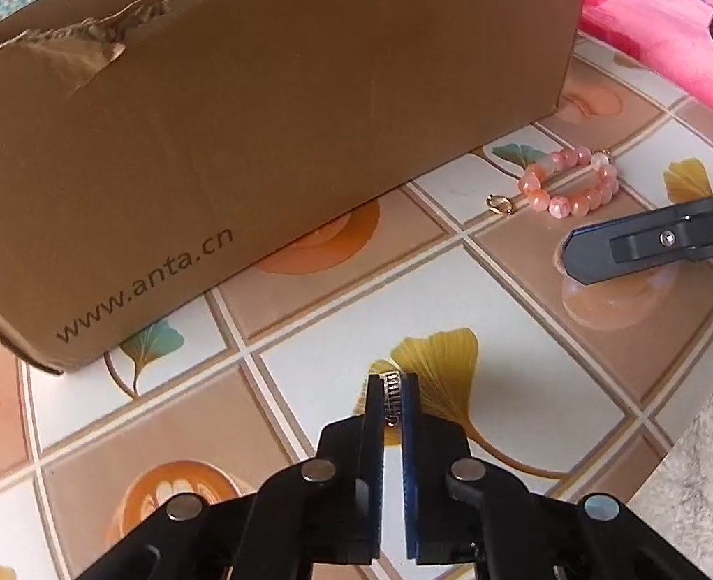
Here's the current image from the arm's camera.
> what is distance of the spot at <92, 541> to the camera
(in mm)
102 mm
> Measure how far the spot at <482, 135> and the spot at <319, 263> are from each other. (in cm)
10.5 cm
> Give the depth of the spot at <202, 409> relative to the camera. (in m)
0.132 m
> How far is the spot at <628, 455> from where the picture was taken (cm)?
10.9 cm
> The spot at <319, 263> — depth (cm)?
16.4 cm
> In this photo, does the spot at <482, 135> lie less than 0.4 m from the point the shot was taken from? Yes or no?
Yes
